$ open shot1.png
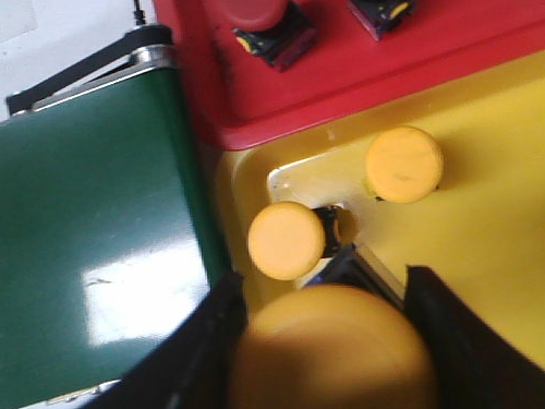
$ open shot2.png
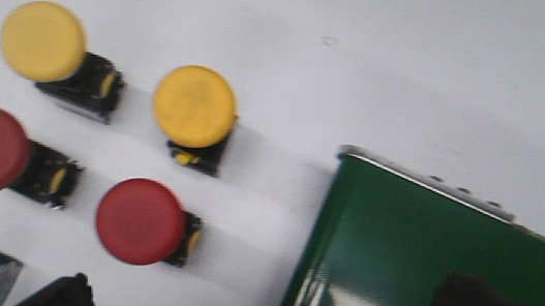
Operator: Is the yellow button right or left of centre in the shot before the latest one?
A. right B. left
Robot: A
